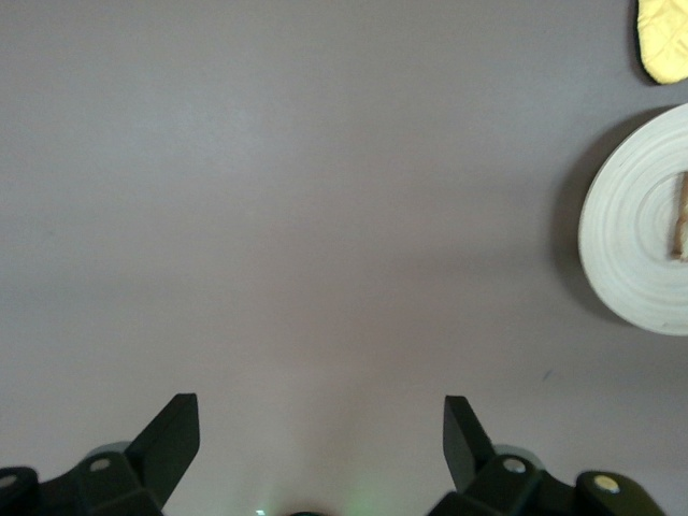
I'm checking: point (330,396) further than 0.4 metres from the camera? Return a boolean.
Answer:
True
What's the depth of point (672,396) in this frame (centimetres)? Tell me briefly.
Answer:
The distance from the camera to point (672,396) is 62.4 centimetres.
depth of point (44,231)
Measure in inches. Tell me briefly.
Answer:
From the viewpoint of this photo, point (44,231) is 23.4 inches away.
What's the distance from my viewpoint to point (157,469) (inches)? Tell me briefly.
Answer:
Point (157,469) appears at a camera distance of 4.7 inches.
